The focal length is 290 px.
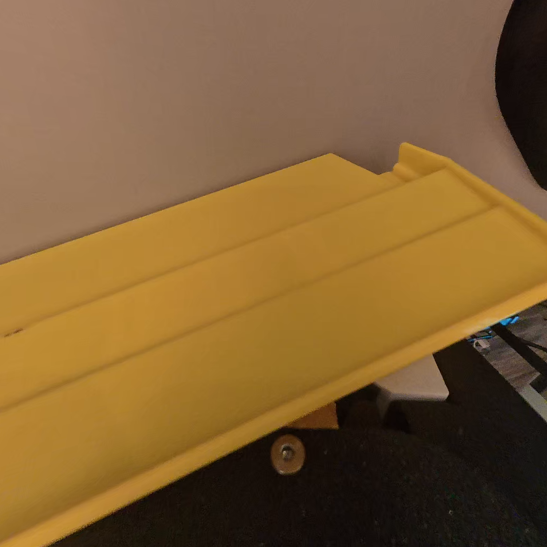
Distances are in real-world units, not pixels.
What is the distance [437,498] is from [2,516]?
0.065 meters

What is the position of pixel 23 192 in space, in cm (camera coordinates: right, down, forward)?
(-8.6, -2.9, 10.6)

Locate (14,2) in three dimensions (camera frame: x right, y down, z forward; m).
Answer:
(-0.067, -0.071, 0.076)

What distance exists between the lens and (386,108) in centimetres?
12.5

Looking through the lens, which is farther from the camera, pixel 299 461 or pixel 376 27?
pixel 376 27

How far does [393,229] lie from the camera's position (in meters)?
0.078

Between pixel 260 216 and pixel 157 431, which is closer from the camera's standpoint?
pixel 157 431

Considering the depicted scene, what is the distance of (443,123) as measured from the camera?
13.9 centimetres

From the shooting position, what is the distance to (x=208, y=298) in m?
0.074

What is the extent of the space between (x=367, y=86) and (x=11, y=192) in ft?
0.458

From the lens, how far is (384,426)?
0.066 metres

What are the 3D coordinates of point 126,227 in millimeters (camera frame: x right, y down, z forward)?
(-56, -19, 116)

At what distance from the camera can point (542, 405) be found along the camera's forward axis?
12.239 feet

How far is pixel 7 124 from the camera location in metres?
0.093

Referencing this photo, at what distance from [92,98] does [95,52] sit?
13 mm

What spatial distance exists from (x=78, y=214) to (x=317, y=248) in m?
0.095

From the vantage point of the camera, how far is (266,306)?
0.067 meters

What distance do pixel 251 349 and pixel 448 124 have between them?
0.507 feet

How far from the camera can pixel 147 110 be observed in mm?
100

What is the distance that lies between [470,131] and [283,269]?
5.85 inches

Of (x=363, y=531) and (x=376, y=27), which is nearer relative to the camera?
(x=363, y=531)
